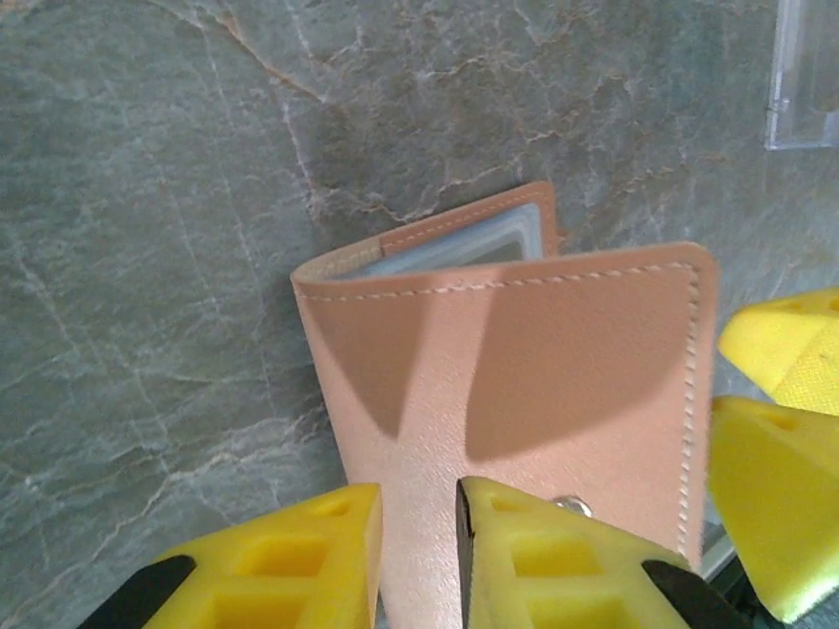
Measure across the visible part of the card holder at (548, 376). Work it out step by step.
Physical size ≈ 7.3 cm
Edge pixels: (338, 444), (712, 350)
Apparent size = √((712 − 338)² + (444 − 350)²) = 386 px
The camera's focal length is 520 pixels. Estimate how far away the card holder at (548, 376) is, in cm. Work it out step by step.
Depth = focal length × physical size ÷ apparent size = 520 × 7.3 ÷ 386 = 9.8 cm
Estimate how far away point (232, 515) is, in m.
0.111
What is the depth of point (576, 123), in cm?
15.4
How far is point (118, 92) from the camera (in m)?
0.082
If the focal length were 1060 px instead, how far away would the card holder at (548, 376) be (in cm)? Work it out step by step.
Depth = focal length × physical size ÷ apparent size = 1060 × 7.3 ÷ 386 = 20.0 cm
